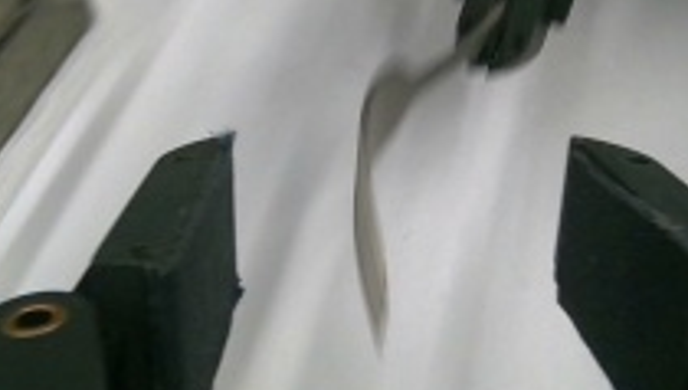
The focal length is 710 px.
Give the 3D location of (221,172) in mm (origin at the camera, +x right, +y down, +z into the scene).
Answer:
(-16, -3, 94)

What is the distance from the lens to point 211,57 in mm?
263

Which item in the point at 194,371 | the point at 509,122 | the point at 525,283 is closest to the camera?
the point at 194,371

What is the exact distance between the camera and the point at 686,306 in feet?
0.24

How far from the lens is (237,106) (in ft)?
0.82

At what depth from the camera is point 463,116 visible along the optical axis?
0.25 metres

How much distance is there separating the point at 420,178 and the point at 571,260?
0.452 feet

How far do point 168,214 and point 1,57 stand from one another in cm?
17.2

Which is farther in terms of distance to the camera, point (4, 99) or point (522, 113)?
point (522, 113)

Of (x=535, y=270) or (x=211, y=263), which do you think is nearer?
(x=211, y=263)

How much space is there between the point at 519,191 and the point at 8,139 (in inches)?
6.73

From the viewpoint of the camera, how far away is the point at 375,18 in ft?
0.91

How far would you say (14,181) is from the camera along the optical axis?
229 mm

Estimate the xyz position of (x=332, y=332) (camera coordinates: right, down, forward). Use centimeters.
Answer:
(-0.3, 3.8, 20.2)

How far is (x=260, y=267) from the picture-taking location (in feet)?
0.70

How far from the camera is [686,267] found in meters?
0.07

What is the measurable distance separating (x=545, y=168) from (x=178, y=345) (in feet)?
0.61

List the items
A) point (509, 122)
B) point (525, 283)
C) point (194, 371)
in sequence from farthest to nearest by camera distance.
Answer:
1. point (509, 122)
2. point (525, 283)
3. point (194, 371)

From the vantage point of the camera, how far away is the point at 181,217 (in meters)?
0.08

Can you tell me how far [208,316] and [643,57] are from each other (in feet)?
0.77

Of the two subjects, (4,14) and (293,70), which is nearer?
(4,14)

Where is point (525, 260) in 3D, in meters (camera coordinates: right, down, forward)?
(0.055, 0.019, 0.217)

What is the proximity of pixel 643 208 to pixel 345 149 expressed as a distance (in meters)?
0.16
